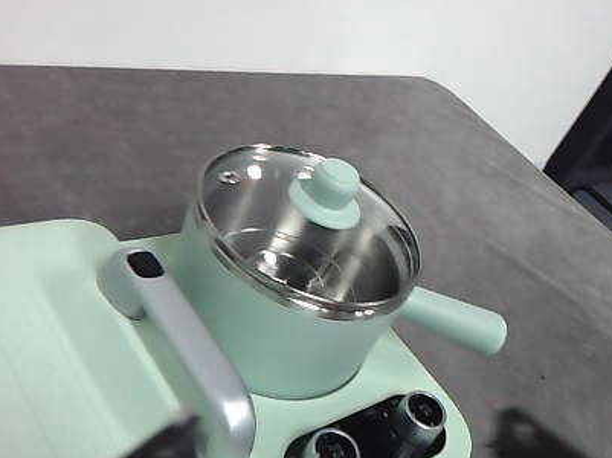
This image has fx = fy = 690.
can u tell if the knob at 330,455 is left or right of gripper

Should be left.

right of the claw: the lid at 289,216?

No.

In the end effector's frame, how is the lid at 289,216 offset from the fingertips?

You'd move 40 millimetres to the left, 51 millimetres down and 313 millimetres forward.

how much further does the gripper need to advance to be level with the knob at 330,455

237 millimetres from the fingertips.

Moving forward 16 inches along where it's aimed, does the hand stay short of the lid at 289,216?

No.

